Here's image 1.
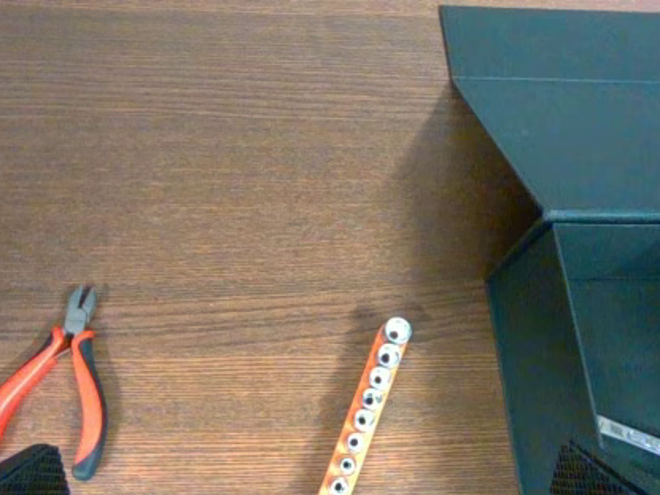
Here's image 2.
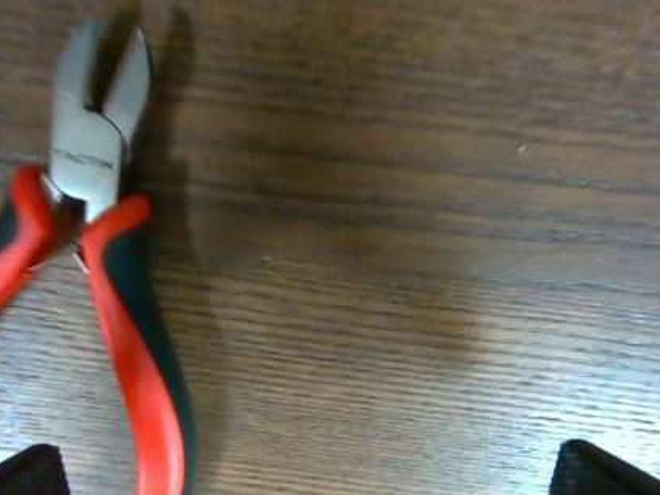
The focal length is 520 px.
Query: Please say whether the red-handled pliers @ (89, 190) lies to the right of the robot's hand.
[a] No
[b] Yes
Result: [a]
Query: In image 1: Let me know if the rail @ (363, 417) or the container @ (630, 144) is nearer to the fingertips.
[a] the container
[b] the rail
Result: [b]
